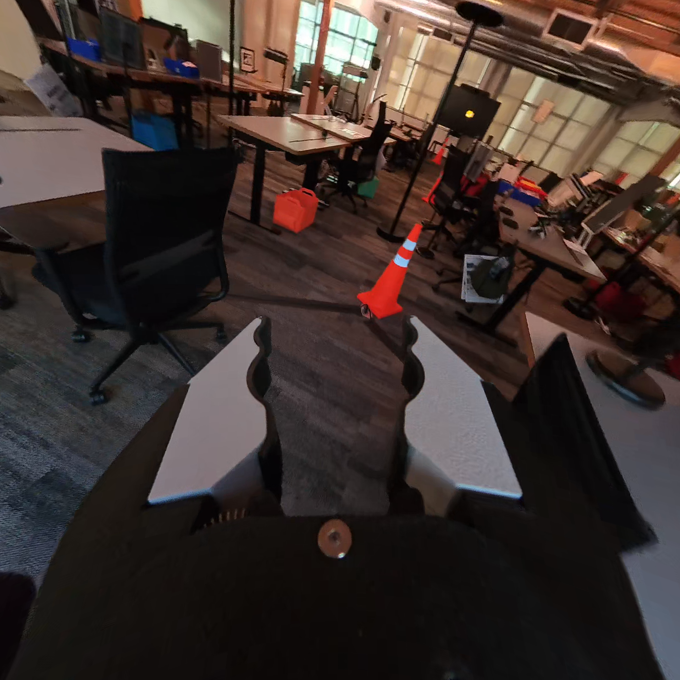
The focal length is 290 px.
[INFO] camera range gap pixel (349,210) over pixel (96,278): 2.75 m
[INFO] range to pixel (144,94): 3.57 m
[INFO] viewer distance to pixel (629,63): 4.66 m
